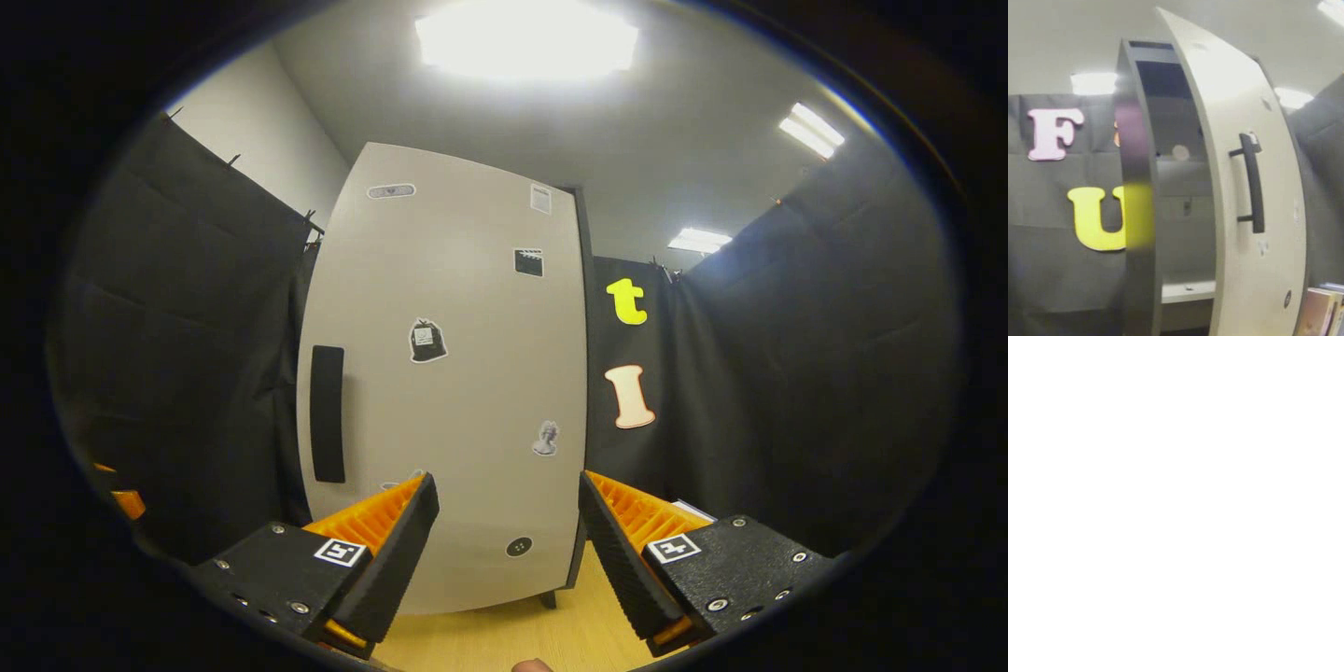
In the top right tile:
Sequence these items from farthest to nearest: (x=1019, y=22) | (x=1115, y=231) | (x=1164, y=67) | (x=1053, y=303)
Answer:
(x=1019, y=22) → (x=1115, y=231) → (x=1053, y=303) → (x=1164, y=67)

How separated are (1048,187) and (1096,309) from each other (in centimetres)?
69.1

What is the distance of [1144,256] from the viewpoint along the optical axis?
0.614 m

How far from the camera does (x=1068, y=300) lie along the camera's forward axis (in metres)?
1.003

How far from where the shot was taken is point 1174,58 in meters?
0.744

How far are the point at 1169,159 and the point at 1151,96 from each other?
0.250 meters

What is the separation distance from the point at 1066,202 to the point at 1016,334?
2.448 feet

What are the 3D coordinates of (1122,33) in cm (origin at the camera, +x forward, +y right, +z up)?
(232.5, -31.0, 142.4)

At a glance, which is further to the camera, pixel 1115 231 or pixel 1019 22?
pixel 1019 22

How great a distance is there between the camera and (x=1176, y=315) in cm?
76.2

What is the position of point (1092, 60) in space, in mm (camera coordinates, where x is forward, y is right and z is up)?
(2675, -729, 1311)

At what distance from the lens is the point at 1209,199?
0.951 meters

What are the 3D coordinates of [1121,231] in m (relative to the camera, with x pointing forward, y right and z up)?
(1.281, -0.256, -0.342)

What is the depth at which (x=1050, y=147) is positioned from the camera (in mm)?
1336

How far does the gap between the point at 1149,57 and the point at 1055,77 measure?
257.9 cm

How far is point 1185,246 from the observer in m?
0.871

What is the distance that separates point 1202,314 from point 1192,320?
43 mm

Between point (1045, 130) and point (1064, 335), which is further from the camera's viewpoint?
point (1045, 130)

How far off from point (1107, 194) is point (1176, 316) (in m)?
0.764

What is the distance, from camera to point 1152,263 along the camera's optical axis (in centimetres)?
54.4

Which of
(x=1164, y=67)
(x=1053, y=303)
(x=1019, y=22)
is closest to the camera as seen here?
(x=1164, y=67)

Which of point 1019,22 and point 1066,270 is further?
point 1019,22

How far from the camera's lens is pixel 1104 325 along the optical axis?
1.023 meters
